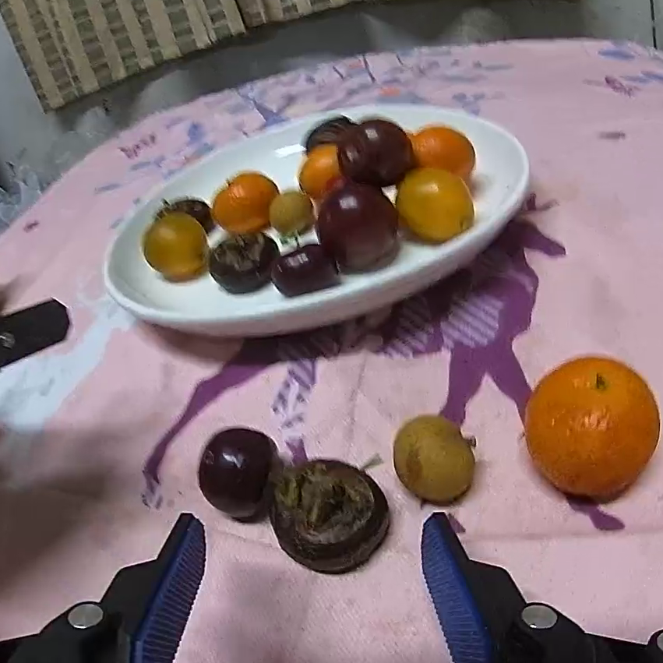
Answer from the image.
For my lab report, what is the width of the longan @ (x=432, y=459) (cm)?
about 3 centimeters
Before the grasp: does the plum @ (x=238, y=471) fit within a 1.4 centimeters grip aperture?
no
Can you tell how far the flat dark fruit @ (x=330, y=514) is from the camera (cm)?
about 14 centimeters
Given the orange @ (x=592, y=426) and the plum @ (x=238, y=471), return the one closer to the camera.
the orange
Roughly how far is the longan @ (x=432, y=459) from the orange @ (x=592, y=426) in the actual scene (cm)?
about 5 centimeters
